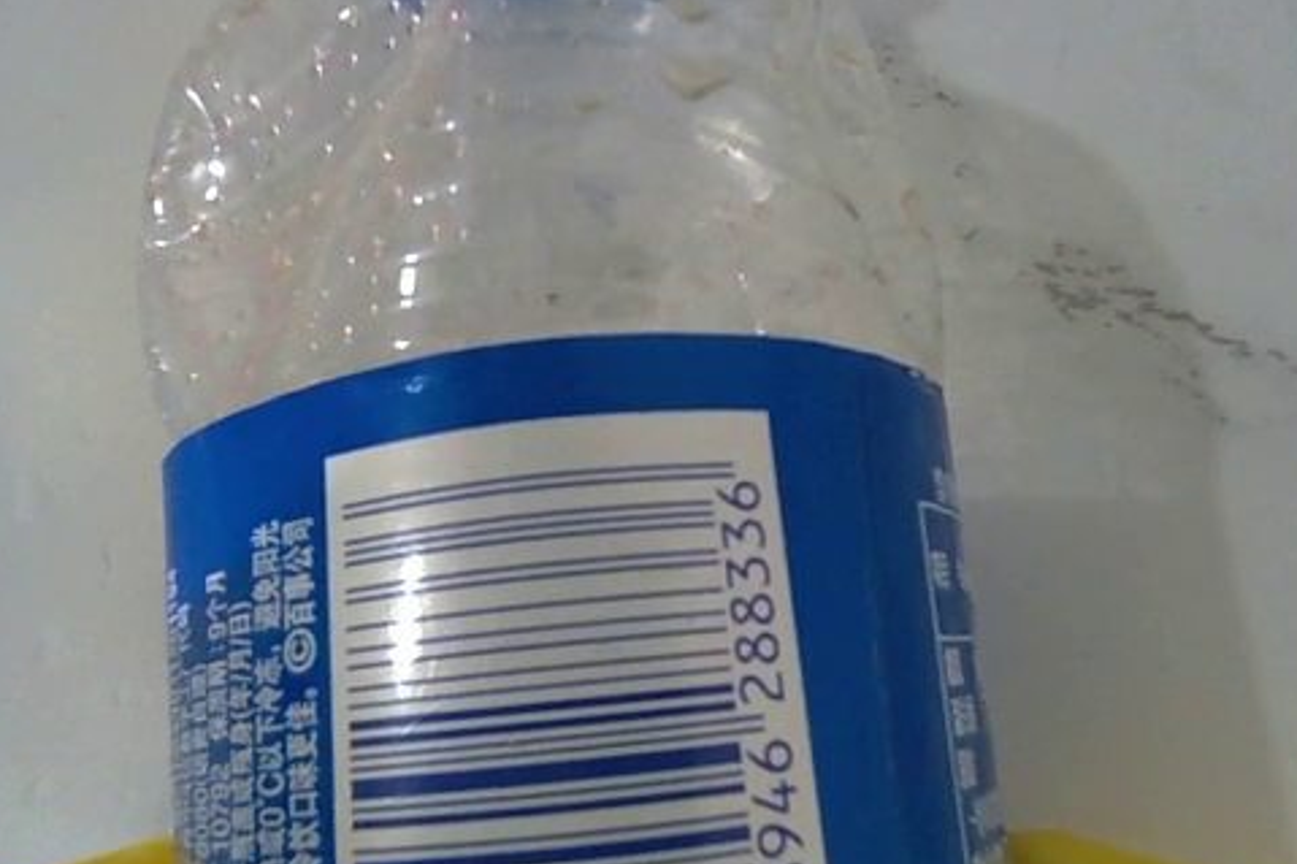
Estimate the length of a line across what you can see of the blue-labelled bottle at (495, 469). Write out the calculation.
Real span ≈ 5.0 cm
Opposite edges: (166, 489), (945, 444)
Span in pixels = sqrt((945 - 166)^2 + (489 - 444)^2) = 780 px
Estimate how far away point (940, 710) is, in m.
0.063
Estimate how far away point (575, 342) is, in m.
0.060
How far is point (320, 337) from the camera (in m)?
0.063
